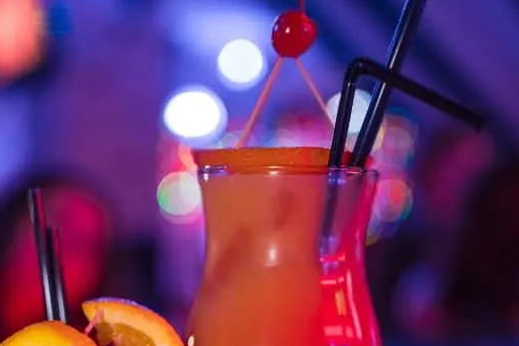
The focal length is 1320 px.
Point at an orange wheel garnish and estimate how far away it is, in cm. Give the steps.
Position in the image: (266, 157)
Edge pixels: (195, 159), (349, 157)
Size in pixels = sqrt((349 - 195)^2 + (159 - 157)^2) = 154 px
Physical size ≈ 6.5 cm
Distance = focal length * physical size / size in pixels = 1320 * 6.5 / 154 = 55.7 cm
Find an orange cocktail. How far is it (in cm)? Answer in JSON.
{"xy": [281, 338], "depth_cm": 56.4}
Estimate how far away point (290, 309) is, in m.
0.567
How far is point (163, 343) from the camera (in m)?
0.511
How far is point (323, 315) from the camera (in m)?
0.568
